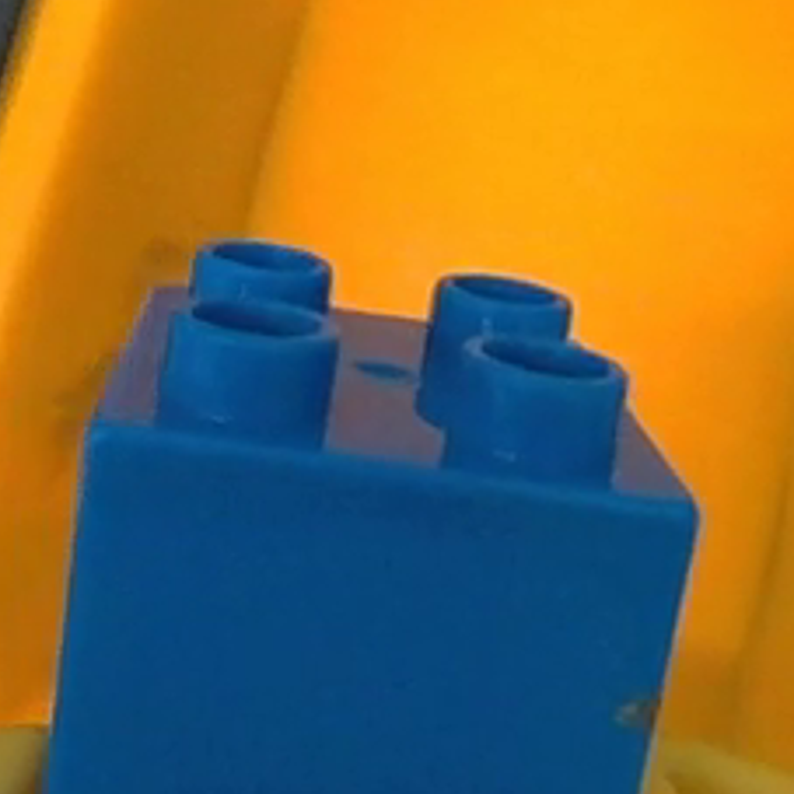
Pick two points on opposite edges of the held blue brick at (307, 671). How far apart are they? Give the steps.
Physical span ≈ 3.1 cm
Edges: (63, 641), (656, 715)
Span in the image = sqrt((656 - 63)^2 + (715 - 641)^2) = 598 px
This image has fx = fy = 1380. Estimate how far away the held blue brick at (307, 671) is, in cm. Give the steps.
Depth = focal length * physical span / span in the image = 1380 * 3.1 / 598 = 7.2 cm
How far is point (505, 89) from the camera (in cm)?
23.4
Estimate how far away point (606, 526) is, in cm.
6.8
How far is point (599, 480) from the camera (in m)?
0.07
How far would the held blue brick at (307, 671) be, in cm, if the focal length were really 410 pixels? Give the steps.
Depth = focal length * physical span / span in the image = 410 * 3.1 / 598 = 2.1 cm
